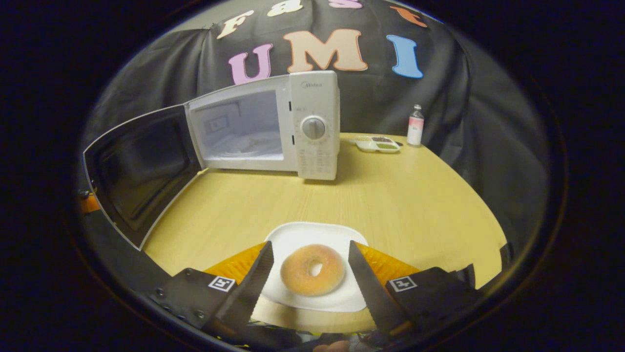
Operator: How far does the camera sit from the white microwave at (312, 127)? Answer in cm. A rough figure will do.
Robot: around 26 centimetres
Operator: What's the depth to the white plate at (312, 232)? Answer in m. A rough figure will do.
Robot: around 0.21 metres
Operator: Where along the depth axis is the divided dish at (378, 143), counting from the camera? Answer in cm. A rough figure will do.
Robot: around 50 centimetres
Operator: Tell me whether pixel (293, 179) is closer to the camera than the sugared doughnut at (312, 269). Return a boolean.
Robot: false
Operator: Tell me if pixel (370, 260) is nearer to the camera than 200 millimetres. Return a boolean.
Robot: true
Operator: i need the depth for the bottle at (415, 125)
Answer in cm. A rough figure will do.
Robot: around 47 centimetres
